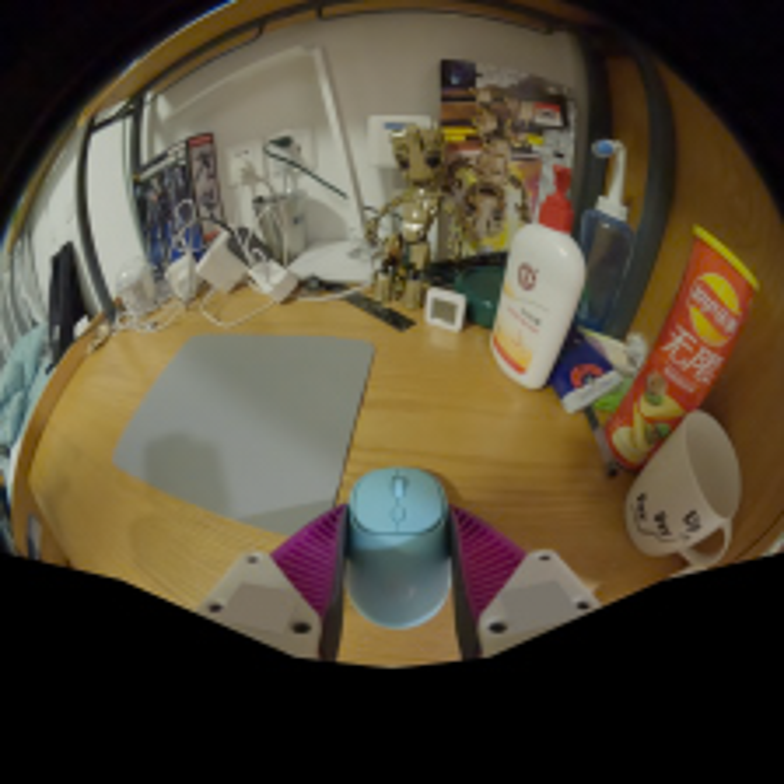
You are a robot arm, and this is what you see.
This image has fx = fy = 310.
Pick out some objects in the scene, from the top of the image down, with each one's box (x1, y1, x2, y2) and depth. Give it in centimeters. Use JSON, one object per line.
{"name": "gold robot figurine", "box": [444, 84, 532, 259], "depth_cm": 34.1}
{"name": "gold robot figurine", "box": [364, 126, 444, 284], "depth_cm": 27.7}
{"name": "blue transparent bottle", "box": [578, 140, 634, 332], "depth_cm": 24.2}
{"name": "white pump bottle", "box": [490, 168, 584, 388], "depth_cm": 20.4}
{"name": "white power adapter", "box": [196, 231, 248, 294], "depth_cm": 39.4}
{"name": "white power adapter", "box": [164, 252, 200, 301], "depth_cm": 41.3}
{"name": "white power adapter", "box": [248, 259, 298, 301], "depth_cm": 37.2}
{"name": "small white digital clock", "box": [424, 287, 466, 332], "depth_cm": 32.8}
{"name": "gray mouse pad", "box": [112, 336, 374, 536], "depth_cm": 24.7}

